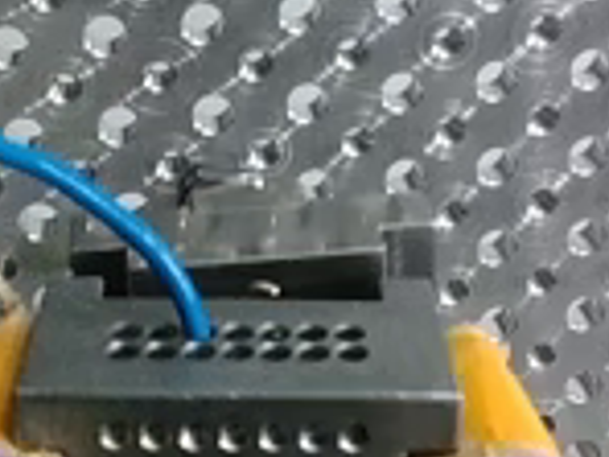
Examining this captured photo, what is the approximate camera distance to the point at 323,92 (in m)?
0.261

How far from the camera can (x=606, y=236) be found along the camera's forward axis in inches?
11.22

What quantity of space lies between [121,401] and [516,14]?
0.163 metres

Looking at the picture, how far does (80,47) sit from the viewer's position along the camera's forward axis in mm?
249

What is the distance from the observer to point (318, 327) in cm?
12.8

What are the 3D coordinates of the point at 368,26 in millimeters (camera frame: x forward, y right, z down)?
(255, 13, -42)

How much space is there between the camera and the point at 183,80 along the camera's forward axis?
10.05 inches

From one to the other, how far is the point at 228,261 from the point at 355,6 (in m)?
0.135

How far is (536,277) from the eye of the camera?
29.0 centimetres

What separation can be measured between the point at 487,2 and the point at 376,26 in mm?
23

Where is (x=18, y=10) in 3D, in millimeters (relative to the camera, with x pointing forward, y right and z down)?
(244, -57, -44)

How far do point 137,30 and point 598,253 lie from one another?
0.382 feet

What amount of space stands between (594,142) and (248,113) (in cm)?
7.7

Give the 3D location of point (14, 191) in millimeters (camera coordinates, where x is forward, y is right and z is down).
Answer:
(262, -62, -8)

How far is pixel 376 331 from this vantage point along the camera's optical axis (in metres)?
0.128

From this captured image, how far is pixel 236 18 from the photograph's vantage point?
0.251 m

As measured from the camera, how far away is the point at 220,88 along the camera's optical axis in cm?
25.7
